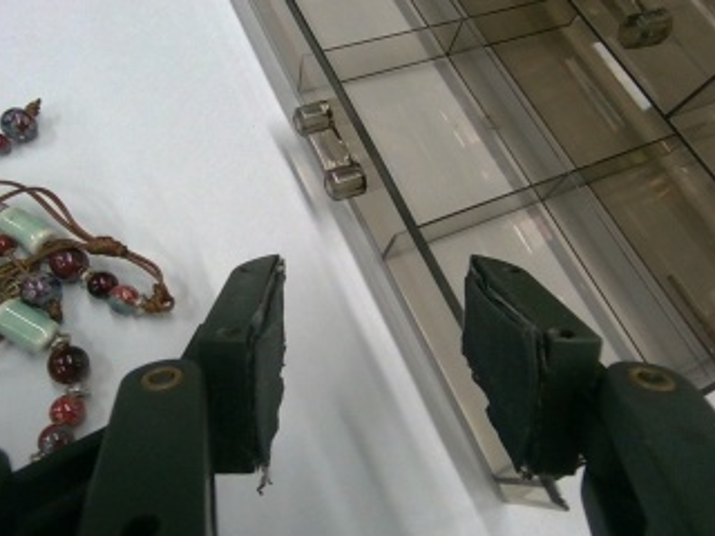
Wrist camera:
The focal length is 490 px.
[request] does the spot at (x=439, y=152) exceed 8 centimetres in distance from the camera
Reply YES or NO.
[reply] YES
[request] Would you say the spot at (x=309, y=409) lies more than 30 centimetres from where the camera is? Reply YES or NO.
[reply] NO
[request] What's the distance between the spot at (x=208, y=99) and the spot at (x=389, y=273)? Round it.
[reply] Close to 9 centimetres.
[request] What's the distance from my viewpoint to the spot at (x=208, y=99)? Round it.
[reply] About 17 centimetres.
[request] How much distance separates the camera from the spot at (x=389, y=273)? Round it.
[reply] Estimated at 16 centimetres.
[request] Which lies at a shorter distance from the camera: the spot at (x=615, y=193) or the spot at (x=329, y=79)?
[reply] The spot at (x=329, y=79) is in front.
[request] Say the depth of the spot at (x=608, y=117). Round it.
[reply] It's 21 centimetres away.
